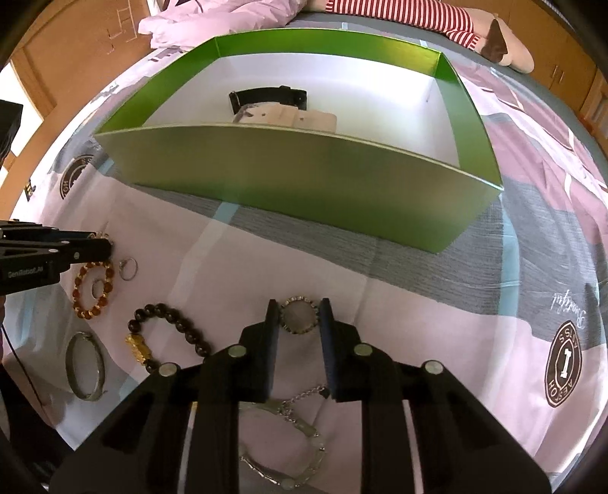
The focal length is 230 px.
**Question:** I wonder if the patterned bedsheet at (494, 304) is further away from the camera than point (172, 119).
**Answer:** nope

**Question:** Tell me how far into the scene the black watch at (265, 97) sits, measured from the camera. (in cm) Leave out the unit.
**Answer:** 20.4

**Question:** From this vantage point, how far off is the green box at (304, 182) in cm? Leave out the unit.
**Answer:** 11.6

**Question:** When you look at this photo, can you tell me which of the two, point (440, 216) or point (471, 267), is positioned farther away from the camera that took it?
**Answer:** point (471, 267)

